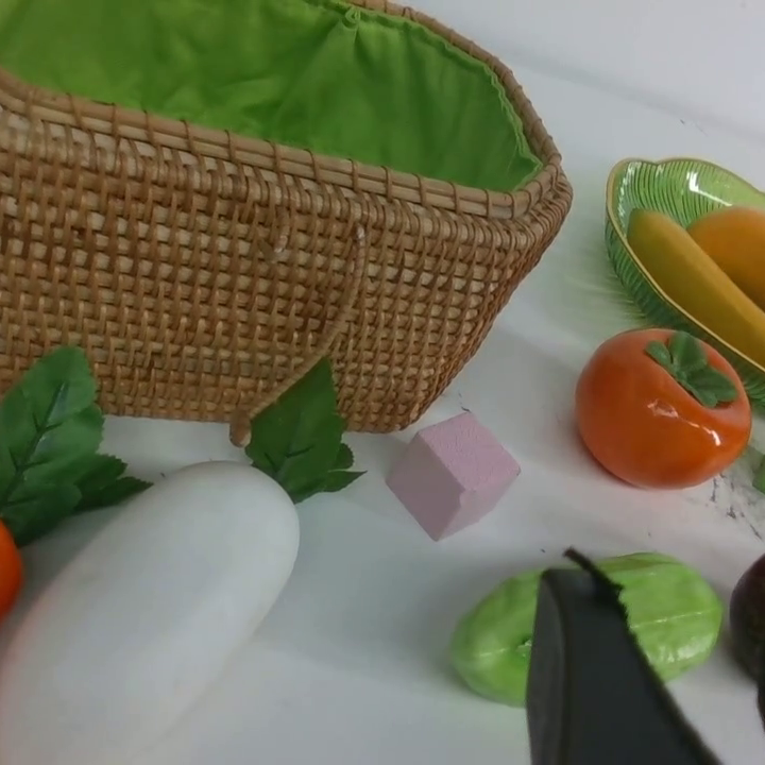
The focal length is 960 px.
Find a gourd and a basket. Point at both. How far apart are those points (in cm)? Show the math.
Gourd: pixel (137, 625), depth ~ 27.1 cm
Basket: pixel (213, 253), depth ~ 32.9 cm
Difference across the image ~ 11.5 cm
Depth difference = 32.9 - 27.1 = 5.8 cm
Distance = sqrt(difference across the image**2 + depth difference**2) = sqrt(11.5**2 + 5.8**2) = 12.9 cm
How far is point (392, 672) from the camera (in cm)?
34.7
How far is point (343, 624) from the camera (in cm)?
35.4
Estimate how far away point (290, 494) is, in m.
0.357
